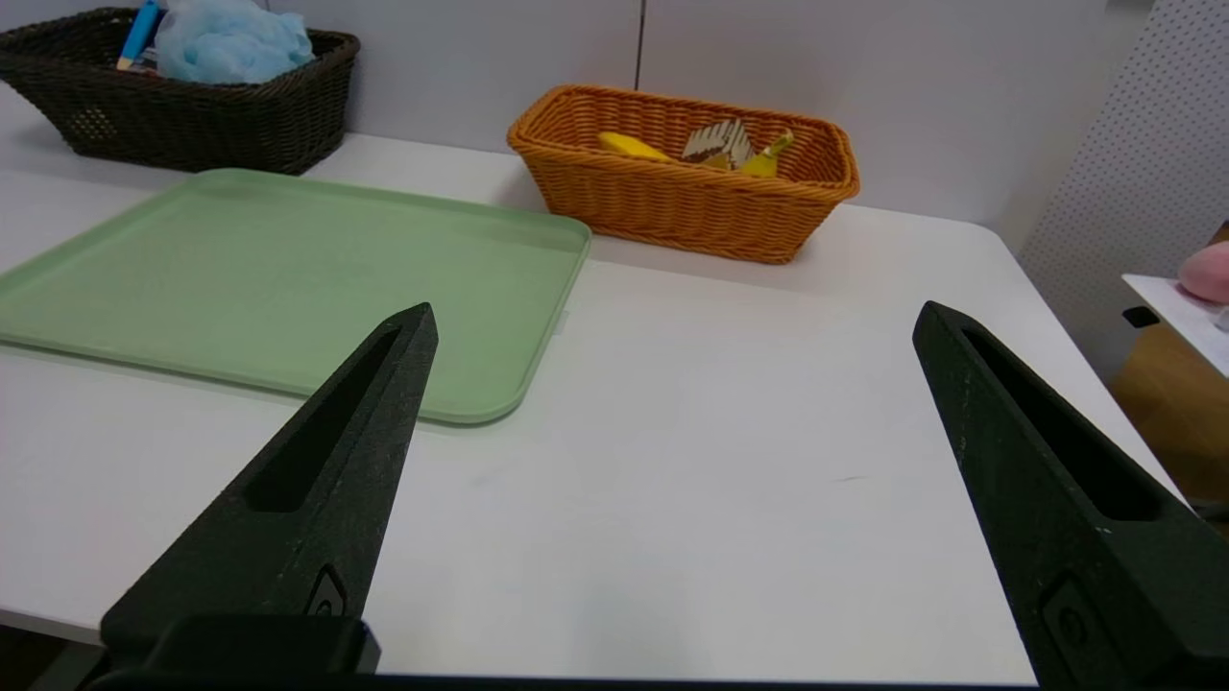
Q1. Next: overall length of the orange basket. Measure in m.
A1. Approximately 0.260 m.

